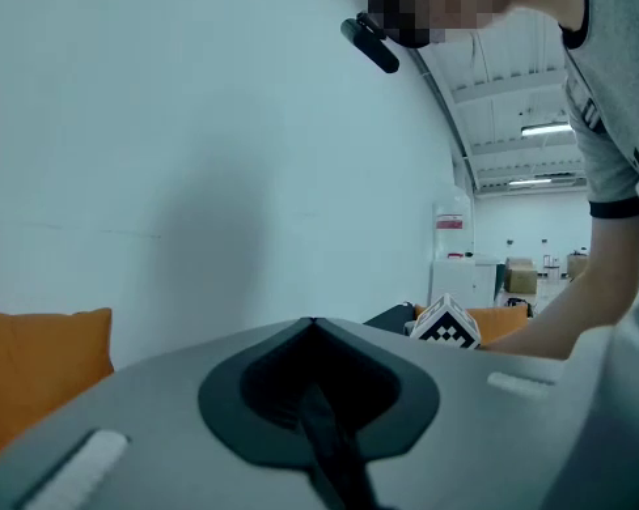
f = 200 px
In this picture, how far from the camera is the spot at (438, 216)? 125.2 cm.
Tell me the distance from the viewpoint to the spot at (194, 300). 33.0 cm.
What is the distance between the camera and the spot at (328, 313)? 58.5 cm.
